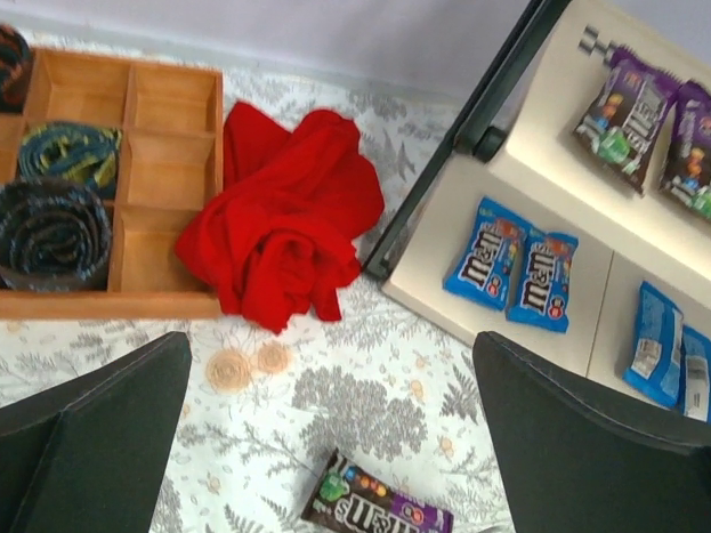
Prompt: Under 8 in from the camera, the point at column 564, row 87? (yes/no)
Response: no

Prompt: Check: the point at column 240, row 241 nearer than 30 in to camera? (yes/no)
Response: yes

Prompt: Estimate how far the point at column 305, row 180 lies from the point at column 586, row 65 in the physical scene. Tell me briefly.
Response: Close to 10.3 in.

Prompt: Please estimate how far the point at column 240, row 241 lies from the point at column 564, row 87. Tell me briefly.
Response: I'd say 10.5 in.

